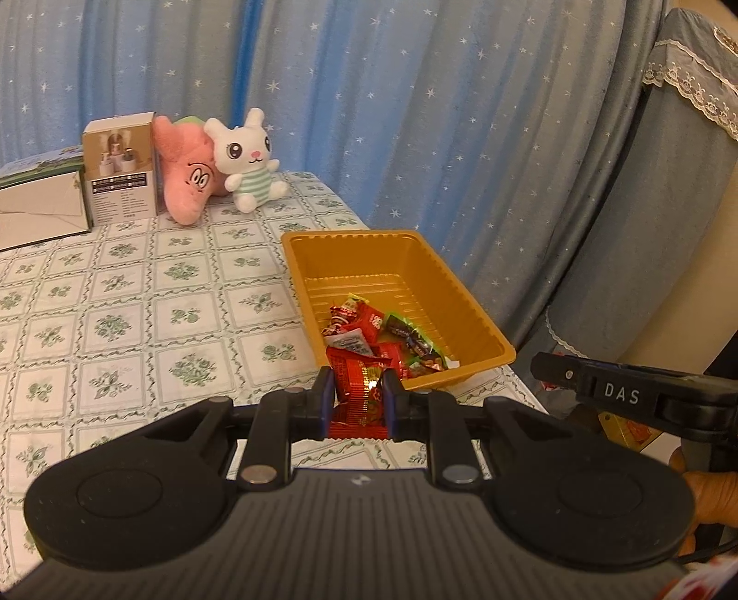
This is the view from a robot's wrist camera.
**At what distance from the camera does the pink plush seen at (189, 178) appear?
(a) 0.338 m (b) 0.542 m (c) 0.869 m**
b

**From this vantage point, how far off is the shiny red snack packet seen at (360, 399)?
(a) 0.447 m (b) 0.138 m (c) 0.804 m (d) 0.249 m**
b

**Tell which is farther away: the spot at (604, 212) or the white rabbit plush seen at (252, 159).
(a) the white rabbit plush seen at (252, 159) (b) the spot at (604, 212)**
b

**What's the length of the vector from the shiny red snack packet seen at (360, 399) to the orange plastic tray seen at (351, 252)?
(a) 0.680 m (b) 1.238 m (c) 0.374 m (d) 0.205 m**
c

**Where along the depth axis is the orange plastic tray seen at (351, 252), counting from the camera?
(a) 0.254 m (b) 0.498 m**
b

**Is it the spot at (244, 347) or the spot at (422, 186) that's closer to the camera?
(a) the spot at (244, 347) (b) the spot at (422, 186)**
a

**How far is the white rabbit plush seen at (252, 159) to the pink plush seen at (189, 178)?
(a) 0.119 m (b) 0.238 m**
a

